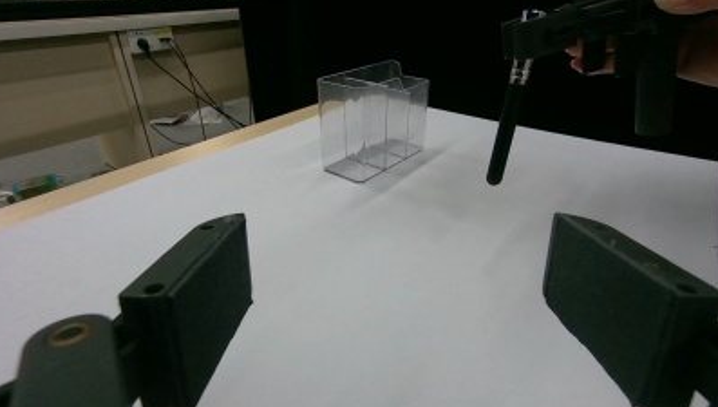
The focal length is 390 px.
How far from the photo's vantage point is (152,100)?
1585 mm

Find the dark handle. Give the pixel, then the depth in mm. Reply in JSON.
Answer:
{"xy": [505, 127], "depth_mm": 275}

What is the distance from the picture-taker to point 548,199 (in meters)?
0.393

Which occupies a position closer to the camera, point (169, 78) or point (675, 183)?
point (675, 183)

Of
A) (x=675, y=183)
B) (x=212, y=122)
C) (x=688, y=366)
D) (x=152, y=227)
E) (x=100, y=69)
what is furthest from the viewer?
(x=212, y=122)

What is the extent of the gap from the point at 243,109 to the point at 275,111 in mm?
421

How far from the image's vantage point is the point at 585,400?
0.205m

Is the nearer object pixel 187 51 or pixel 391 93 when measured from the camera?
pixel 391 93

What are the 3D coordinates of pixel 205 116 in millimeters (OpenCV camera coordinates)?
(-713, -403, 1836)

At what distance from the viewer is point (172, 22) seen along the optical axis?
1.498 meters

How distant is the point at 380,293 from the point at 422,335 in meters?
0.044

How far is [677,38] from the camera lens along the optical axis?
263mm

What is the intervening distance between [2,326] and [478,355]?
295mm

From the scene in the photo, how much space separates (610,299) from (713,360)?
0.018m

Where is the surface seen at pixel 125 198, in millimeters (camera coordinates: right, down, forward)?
(-230, -5, 390)

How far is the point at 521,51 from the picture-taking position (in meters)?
0.250

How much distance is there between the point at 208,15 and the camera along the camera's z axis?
157.4 cm

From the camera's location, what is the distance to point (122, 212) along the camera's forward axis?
14.39 inches
